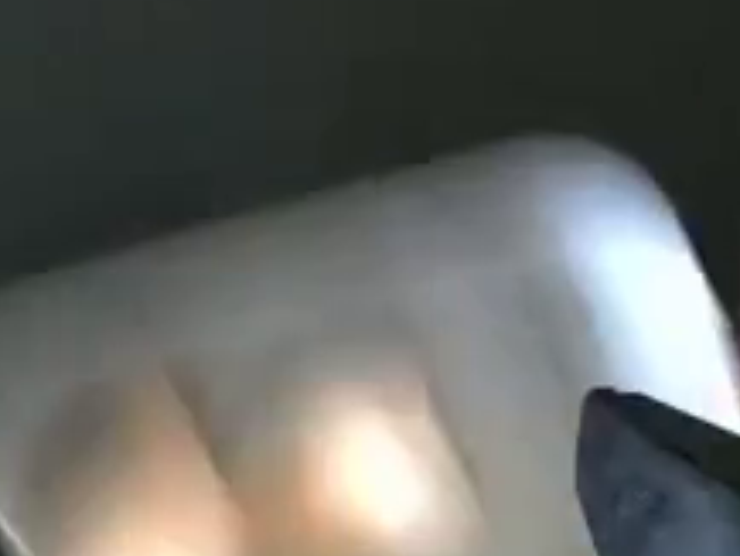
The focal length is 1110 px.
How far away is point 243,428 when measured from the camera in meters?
0.274

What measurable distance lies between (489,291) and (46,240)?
0.112 metres

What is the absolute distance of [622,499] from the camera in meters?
0.104

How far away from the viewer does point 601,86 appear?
292 mm

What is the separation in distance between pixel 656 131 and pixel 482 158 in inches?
1.77

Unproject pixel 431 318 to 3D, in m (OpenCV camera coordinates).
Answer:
(0.014, 0.010, 0.284)

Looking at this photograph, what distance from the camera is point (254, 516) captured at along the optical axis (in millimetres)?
271

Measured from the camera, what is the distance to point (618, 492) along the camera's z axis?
4.12 inches

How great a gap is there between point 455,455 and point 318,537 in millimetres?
39

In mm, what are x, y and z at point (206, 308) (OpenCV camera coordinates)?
(-42, 8, 275)

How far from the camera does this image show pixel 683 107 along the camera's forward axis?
0.973 feet

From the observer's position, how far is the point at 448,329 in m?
0.285

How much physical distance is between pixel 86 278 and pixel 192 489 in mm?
58

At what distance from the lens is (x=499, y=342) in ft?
0.943

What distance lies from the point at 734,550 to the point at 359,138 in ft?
0.665

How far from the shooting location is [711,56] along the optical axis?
11.70 inches

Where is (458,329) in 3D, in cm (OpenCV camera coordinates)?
(2.0, 1.3, 28.5)
